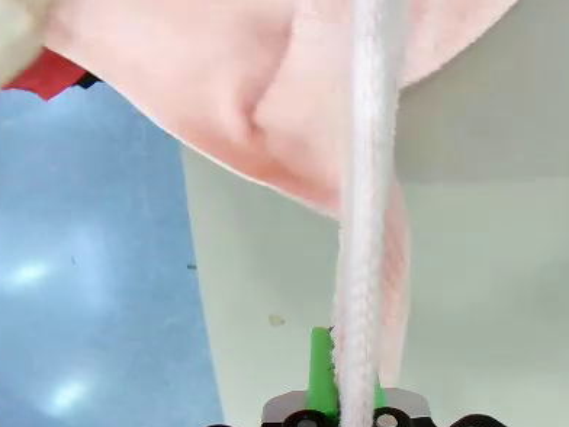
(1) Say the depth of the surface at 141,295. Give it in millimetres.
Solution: 1930 mm.
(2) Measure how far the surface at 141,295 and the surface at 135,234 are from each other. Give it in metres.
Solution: 0.245 m.
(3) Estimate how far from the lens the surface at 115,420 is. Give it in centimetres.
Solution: 227.8 cm.
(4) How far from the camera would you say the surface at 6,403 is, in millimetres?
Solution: 2793 mm.
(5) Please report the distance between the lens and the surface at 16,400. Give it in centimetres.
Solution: 270.9 cm.
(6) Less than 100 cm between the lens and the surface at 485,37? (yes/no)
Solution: Yes.
